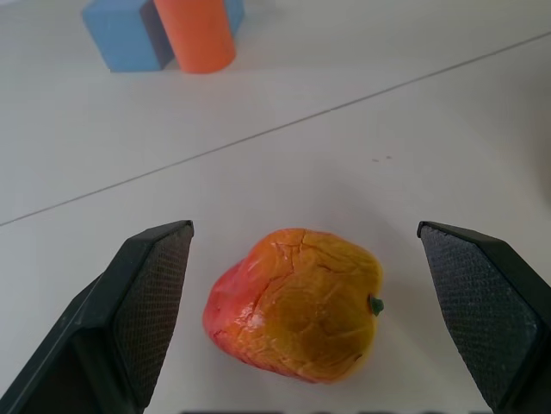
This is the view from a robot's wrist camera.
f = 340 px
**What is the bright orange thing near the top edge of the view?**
An orange cylinder

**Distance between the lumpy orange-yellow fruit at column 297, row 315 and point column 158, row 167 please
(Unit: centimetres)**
15.1

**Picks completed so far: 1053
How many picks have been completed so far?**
So far, 1053 picks have been completed.

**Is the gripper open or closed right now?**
The gripper is open.

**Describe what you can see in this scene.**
A wrinkled, red and yellow fruit-like object lies on a pale surface between two dark gripper fingers. Further back there are blue block shapes and an orange cylinder, and a thin dark line runs across the surface.

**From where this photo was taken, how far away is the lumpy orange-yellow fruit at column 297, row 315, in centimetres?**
10.5

